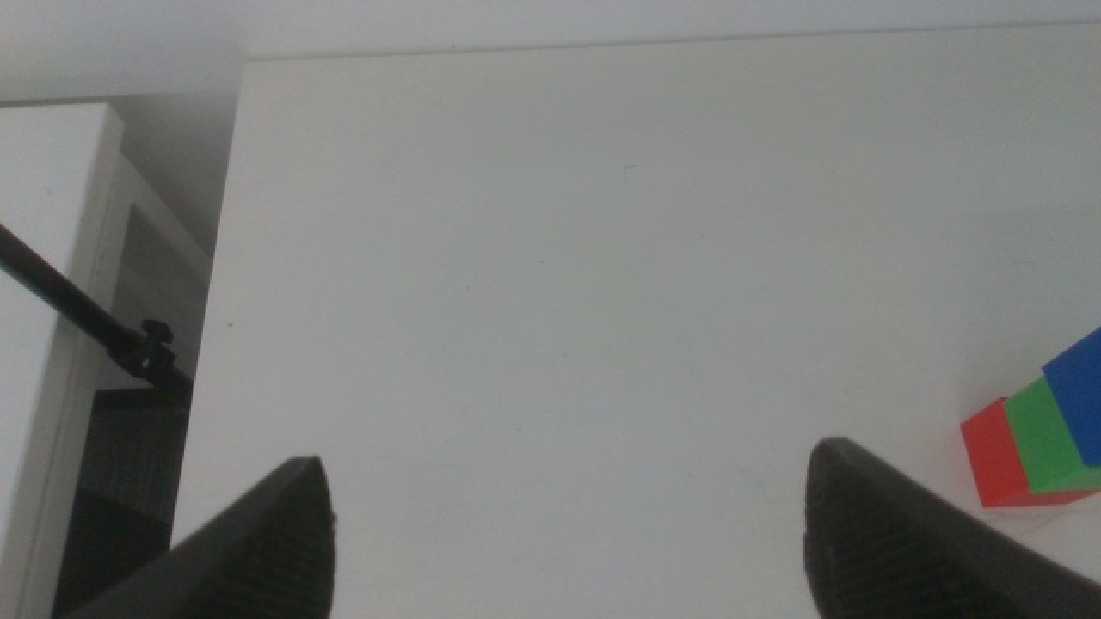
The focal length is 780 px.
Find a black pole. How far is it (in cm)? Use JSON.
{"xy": [140, 353], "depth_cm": 53.2}
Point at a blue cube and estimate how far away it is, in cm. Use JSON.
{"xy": [1072, 370], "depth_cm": 35.8}
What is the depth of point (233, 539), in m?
0.091
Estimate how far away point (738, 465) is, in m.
0.464
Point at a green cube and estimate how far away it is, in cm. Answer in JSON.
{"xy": [1057, 471], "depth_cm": 36.9}
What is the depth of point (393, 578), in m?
0.443
